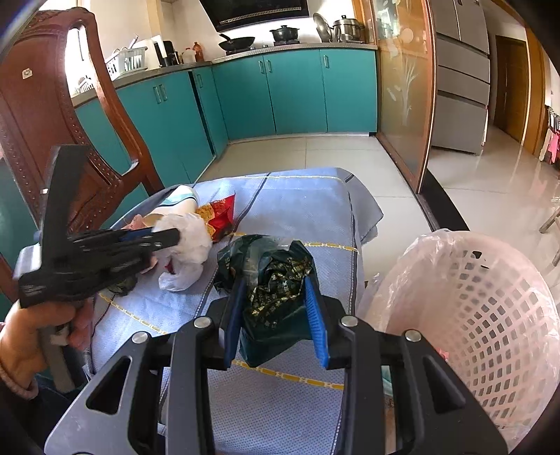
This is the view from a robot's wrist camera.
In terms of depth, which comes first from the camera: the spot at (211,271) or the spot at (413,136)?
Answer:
the spot at (211,271)
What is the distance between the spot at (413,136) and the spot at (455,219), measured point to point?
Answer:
480 mm
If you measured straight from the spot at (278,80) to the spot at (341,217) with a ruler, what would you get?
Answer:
1509 mm
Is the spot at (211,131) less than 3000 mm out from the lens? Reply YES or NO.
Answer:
YES
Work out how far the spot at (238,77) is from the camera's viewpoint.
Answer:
1340 mm
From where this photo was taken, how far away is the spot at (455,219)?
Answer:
779 mm
